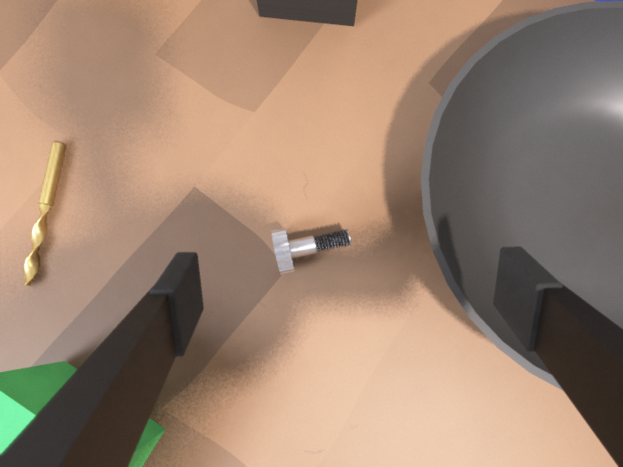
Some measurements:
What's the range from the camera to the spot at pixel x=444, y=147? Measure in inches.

7.5 in from the camera.

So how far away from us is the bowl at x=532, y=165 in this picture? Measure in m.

0.212 m from the camera.

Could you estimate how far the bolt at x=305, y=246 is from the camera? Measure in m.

Somewhere near 0.197 m.

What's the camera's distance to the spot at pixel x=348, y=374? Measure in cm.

I'd say 20.1 cm.

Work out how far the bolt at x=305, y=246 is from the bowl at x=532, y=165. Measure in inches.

Looks like 4.3 in.

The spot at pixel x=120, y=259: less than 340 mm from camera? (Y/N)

Y

